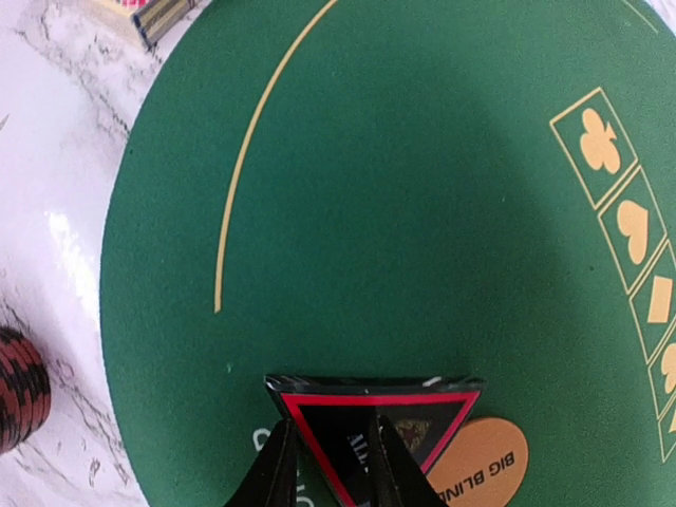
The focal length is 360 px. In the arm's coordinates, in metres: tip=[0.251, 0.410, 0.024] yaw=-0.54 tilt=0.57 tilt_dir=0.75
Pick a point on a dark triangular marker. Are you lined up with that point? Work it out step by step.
Dark triangular marker: at (332, 411)
Spot straight below the gripper: (333, 435)
Offset right in the picture ≈ -0.001 m
Offset up in the picture ≈ 0.009 m
Picture right, in the arm's axes = (cos(yaw), sin(yaw)) = (cos(-0.54), sin(-0.54)) = (0.858, -0.514)
Picture up, in the arm's axes = (-sin(yaw), cos(yaw)) = (0.514, 0.858)
Move = offset right * picture right + offset up * picture up = -0.001 * (0.858, -0.514) + 0.009 * (0.514, 0.858) = (0.004, 0.008) m
New position = tip + move = (0.251, 0.410) + (0.004, 0.008) = (0.255, 0.418) m
Distance to move = sqrt(0.004^2 + 0.008^2) = 0.009 m
Lined up (within 0.02 m)? 0.009 < 0.02, so yes
